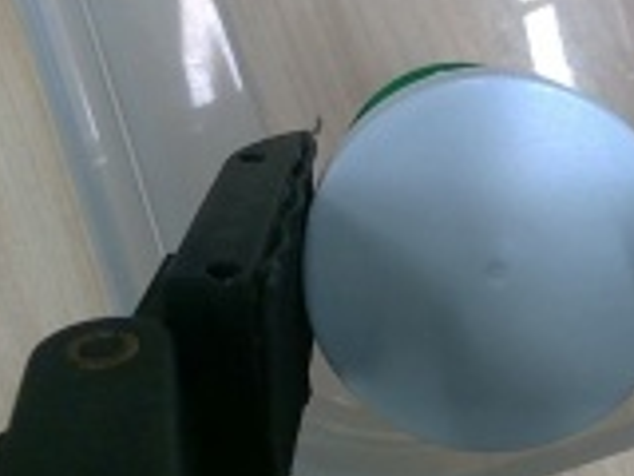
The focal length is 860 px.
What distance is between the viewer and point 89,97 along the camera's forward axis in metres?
0.202

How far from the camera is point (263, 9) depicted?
0.195 metres

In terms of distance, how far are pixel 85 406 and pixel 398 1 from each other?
0.146 m

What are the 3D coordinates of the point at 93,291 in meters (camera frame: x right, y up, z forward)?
(-0.051, -0.012, 0.209)

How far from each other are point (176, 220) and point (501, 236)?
131 mm

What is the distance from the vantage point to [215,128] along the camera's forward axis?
20.0 centimetres

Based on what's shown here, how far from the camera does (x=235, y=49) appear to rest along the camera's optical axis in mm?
197

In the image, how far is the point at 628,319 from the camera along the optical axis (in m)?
0.083

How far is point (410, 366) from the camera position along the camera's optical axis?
86 millimetres

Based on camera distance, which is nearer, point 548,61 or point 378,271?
point 378,271

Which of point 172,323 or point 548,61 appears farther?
point 548,61

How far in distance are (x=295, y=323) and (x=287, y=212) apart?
11mm

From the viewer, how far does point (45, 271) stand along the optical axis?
20.9 cm

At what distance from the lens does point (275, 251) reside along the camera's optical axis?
3.16 inches

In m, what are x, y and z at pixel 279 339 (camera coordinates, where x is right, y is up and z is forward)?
(-0.003, -0.009, 0.079)

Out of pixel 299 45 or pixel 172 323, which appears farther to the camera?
pixel 299 45

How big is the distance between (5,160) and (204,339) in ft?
0.481

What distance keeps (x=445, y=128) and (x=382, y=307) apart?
0.019 meters

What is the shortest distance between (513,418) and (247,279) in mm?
31

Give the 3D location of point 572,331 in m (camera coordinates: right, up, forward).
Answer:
(0.025, -0.009, 0.083)

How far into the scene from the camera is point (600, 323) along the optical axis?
0.272 ft
